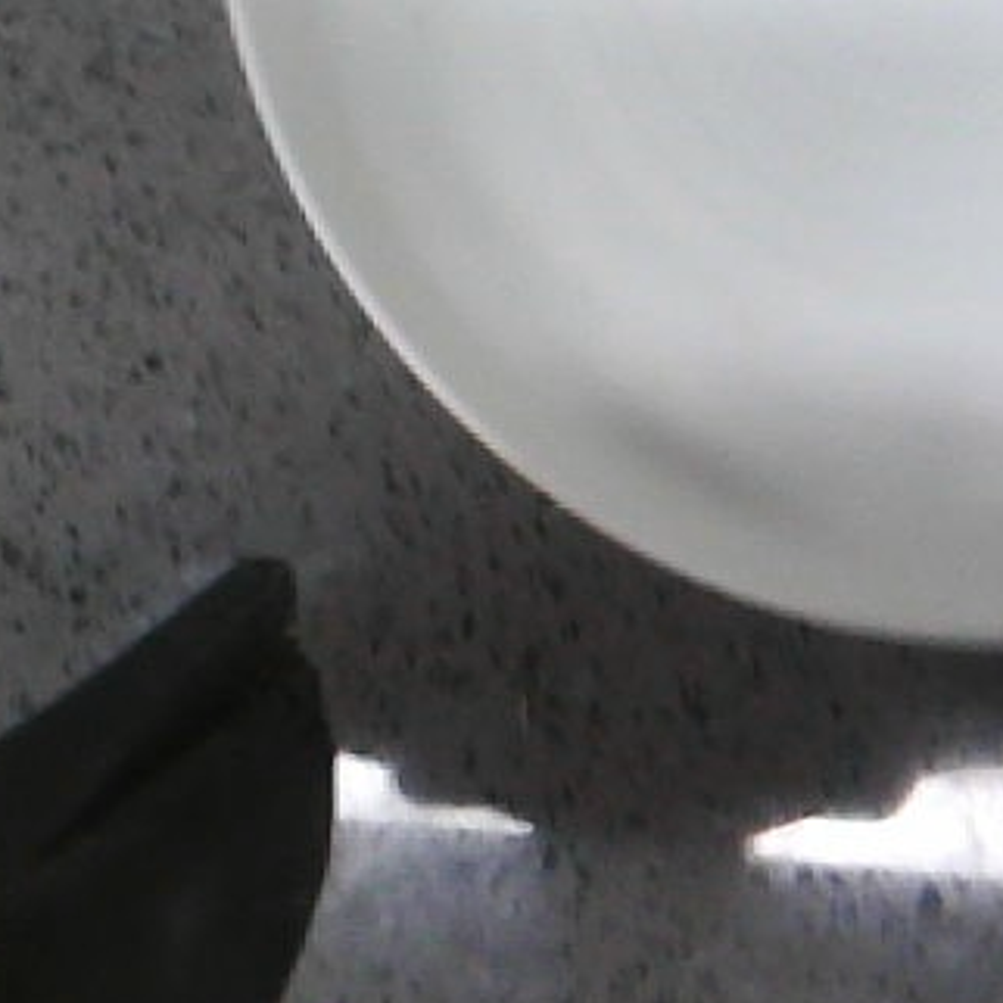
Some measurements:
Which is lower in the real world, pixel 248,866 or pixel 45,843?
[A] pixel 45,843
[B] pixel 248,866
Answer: [B]
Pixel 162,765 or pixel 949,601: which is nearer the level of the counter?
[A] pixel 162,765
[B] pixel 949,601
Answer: [B]
